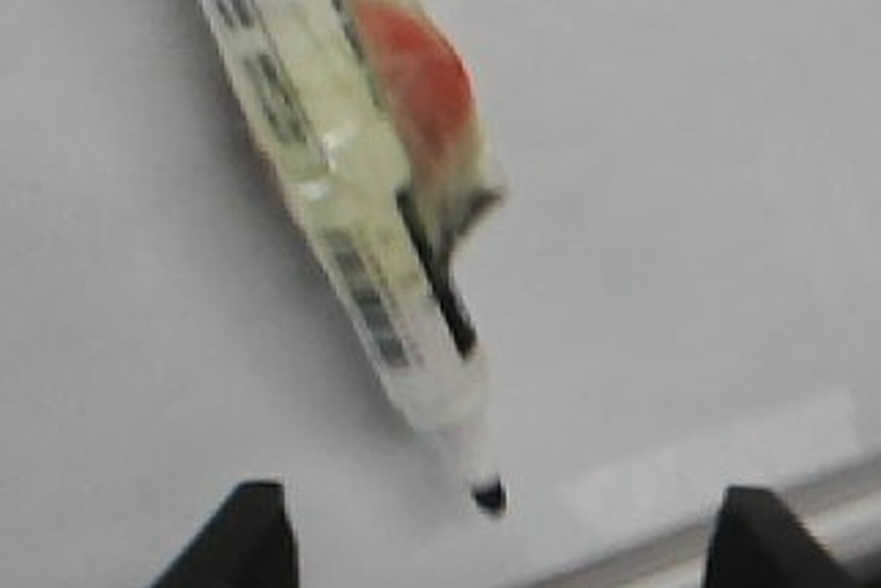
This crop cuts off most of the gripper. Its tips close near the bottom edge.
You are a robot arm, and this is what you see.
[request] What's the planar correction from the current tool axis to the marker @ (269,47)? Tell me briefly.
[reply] Move 0.025 m left and 0.034 m up.
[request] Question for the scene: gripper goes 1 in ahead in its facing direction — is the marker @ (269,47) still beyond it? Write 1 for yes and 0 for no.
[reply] 1
